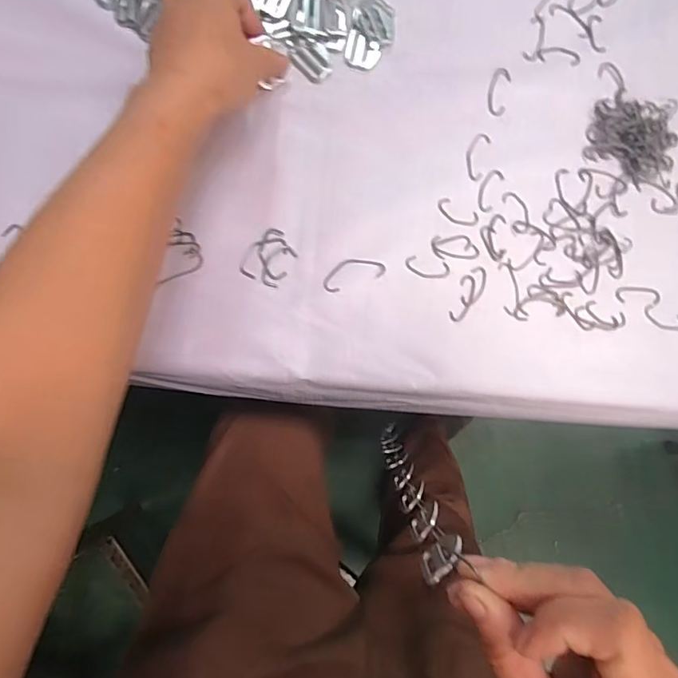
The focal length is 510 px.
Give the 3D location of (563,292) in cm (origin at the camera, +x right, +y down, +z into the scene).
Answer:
(17.3, -3.5, 36.9)

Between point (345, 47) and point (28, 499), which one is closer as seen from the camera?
point (28, 499)

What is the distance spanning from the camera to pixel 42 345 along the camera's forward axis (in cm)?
23.2

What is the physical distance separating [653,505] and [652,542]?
0.303 feet

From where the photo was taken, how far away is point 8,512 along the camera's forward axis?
201mm

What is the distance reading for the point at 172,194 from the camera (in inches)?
11.41

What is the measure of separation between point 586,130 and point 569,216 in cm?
7.3

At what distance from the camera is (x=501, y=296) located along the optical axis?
370 mm

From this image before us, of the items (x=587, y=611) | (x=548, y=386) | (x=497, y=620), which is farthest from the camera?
(x=548, y=386)

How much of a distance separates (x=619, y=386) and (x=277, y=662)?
13.34 inches

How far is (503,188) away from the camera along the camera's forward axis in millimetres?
381

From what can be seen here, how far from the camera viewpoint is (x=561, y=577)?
18.2 centimetres

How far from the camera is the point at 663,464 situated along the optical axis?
110.1cm

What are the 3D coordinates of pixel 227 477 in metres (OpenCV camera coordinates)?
(-0.099, 0.128, 0.479)

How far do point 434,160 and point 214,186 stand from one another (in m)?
0.16

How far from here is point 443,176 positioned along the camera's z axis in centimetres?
38.2

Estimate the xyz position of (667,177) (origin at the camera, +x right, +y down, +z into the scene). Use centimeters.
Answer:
(26.3, -12.9, 37.8)

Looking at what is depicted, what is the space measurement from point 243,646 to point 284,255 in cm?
29.9

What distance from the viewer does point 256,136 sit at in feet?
1.28

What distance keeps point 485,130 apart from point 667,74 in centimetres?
16.0

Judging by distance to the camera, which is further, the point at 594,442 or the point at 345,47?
the point at 594,442

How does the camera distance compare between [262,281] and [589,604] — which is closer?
[589,604]

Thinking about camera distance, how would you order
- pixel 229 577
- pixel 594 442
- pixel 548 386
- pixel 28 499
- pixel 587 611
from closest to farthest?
pixel 587 611 → pixel 28 499 → pixel 548 386 → pixel 229 577 → pixel 594 442
